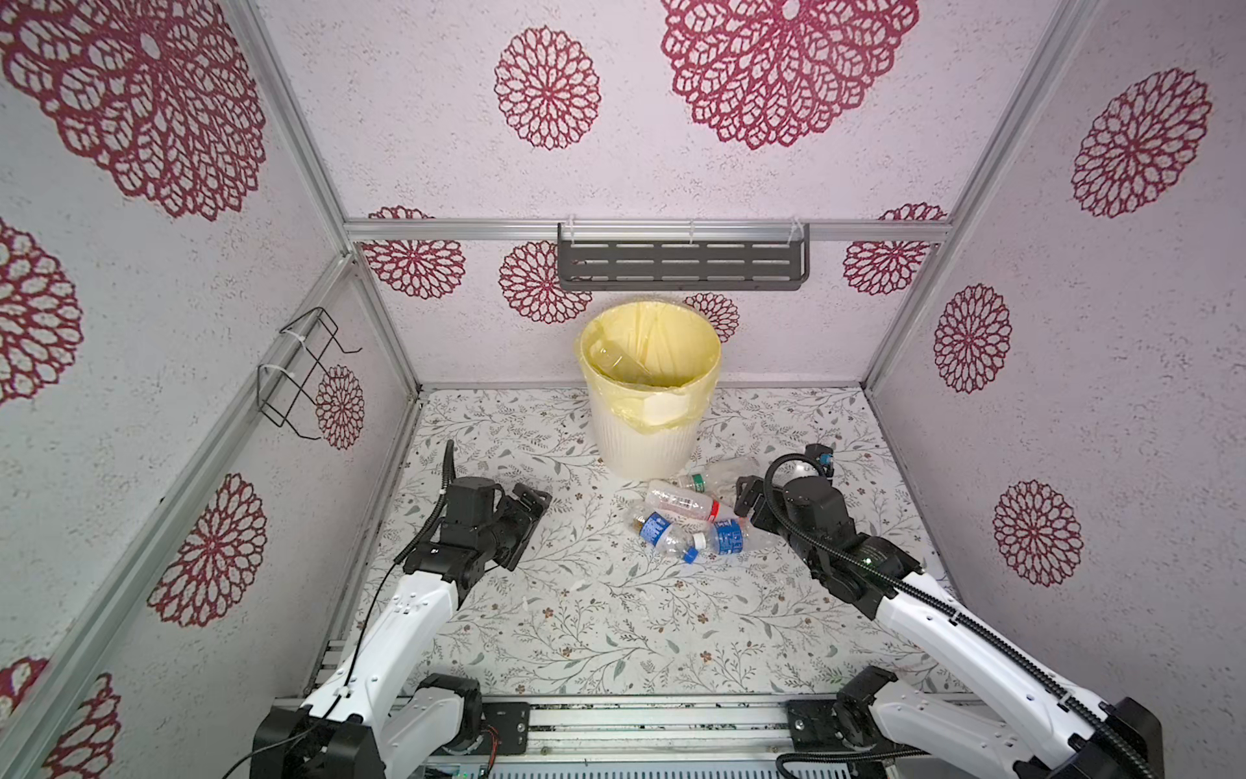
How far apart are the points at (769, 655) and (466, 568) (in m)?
0.55
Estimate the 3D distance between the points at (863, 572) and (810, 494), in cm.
10.0
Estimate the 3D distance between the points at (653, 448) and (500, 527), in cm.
36.2
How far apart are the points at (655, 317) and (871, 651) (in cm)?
73.0
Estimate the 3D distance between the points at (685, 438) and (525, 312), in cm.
47.7
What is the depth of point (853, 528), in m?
0.59
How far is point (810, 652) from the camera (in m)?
0.83
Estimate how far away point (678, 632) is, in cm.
85.2
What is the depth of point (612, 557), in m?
0.94
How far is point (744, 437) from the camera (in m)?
1.14
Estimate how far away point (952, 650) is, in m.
0.48
